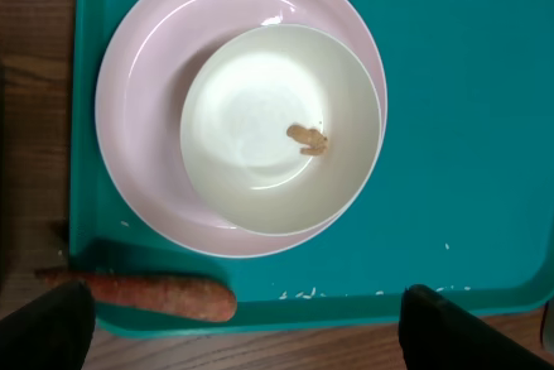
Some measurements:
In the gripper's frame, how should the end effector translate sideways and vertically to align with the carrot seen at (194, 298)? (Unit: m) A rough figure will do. It's 0.03 m left and 0.12 m down.
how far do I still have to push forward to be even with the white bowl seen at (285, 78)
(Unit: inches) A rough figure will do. Around 8 in to go.
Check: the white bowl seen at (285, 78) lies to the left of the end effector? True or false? False
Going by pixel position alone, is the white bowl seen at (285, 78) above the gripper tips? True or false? True.
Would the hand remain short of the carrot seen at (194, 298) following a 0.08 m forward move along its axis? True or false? True
